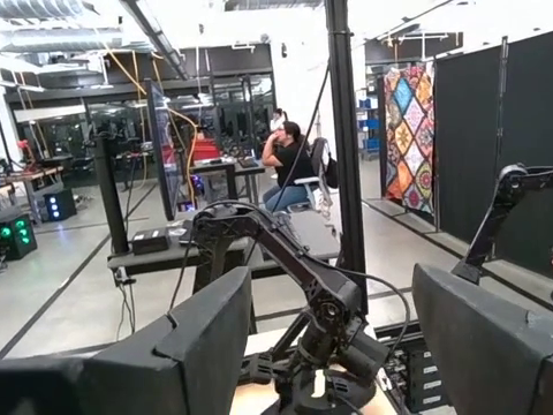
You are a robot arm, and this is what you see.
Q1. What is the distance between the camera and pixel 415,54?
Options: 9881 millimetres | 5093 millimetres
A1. 5093 millimetres

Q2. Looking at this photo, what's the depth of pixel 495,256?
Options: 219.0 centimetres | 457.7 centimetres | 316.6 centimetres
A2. 316.6 centimetres

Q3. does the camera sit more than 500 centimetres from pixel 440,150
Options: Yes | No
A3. No

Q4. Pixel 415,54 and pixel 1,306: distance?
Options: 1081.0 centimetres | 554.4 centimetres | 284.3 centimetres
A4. 554.4 centimetres

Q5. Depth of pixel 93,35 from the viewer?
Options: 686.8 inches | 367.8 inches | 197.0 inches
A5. 197.0 inches

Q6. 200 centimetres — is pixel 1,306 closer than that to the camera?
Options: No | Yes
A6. No

